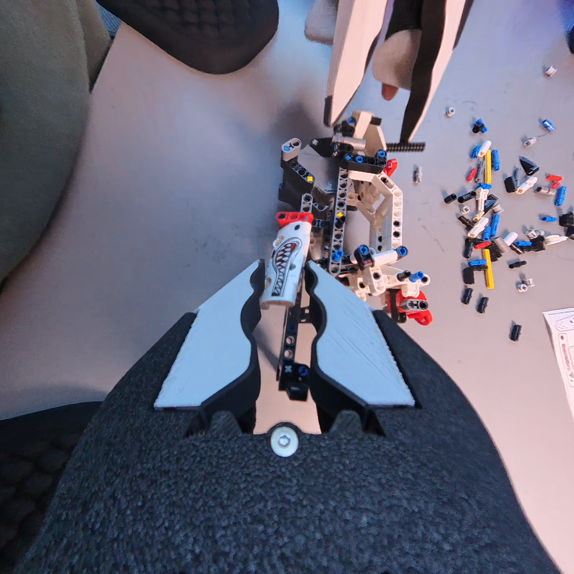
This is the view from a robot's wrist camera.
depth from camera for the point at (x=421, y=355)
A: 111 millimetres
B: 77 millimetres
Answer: B
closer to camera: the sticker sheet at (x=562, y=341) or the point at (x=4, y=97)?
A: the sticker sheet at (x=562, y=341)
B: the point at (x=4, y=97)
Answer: B
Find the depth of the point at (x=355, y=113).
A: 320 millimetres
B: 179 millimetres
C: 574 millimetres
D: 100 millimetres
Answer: B
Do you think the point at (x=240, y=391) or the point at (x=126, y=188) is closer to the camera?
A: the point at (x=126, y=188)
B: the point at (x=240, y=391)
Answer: B
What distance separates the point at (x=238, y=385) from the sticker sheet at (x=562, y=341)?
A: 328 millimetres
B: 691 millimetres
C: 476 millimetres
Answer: A
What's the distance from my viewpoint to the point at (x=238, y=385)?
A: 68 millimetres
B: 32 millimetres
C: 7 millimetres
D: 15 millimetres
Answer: A
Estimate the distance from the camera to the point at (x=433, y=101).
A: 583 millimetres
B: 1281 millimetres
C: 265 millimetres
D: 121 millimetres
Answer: C
